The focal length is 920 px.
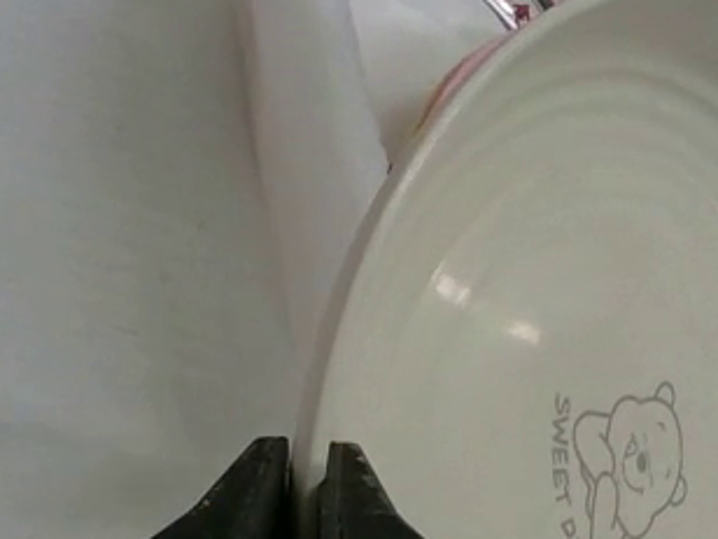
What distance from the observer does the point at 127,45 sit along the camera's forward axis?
0.454 m

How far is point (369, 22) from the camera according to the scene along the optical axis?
1.573 ft

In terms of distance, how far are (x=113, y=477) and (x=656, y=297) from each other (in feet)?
0.802

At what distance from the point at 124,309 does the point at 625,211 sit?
0.837 feet

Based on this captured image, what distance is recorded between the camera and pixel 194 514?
0.342 ft

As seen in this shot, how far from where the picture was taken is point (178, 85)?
45.7cm

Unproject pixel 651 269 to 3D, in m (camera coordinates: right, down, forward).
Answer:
(0.067, 0.000, 0.209)

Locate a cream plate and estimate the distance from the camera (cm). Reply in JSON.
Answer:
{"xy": [656, 323], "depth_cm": 20.9}

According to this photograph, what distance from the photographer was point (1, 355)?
1.211 ft

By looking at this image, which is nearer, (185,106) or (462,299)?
(462,299)

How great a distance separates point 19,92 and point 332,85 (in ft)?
0.609

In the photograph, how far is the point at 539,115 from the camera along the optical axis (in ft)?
0.607

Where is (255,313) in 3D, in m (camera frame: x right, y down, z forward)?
(-0.048, 0.021, 0.423)

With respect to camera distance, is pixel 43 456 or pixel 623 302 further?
pixel 43 456

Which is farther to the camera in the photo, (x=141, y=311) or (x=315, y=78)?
(x=141, y=311)

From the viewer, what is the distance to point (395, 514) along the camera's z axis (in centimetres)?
10.5

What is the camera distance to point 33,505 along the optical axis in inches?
13.79

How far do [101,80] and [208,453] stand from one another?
185 mm
